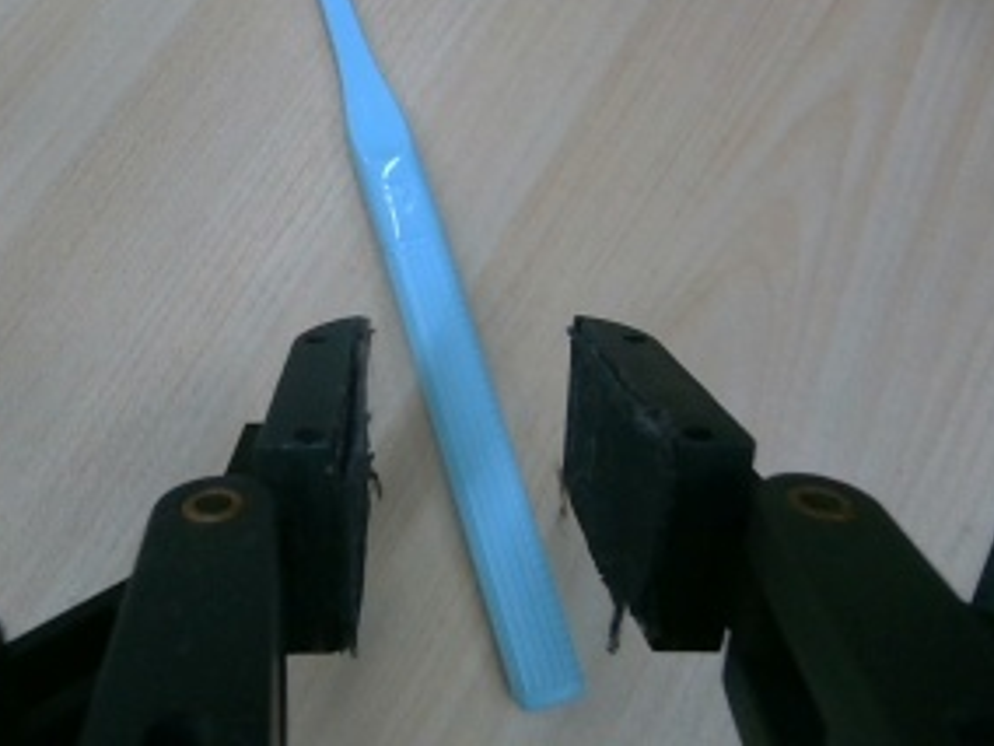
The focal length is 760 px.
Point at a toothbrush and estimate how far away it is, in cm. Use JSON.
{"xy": [519, 597], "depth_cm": 13.1}
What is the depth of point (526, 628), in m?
0.130
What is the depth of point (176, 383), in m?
0.143
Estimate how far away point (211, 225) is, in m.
0.150
